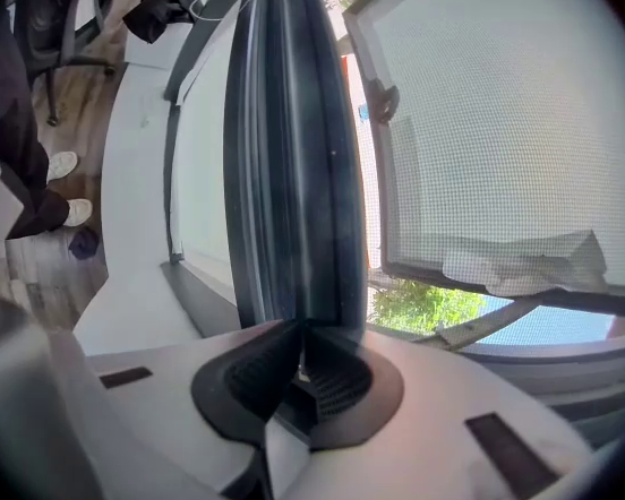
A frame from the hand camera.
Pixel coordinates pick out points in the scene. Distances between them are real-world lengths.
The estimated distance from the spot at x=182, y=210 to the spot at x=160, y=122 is 19.7 in.
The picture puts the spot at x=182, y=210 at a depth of 25.5 in.
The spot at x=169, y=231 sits 26.6 in from the camera.
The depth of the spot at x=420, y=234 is 12.8 in.
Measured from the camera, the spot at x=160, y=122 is 20.8 in away.
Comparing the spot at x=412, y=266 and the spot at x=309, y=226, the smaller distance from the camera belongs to the spot at x=309, y=226.
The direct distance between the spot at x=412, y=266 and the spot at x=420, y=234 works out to 2.7 in.
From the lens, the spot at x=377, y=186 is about 14.0 in away.
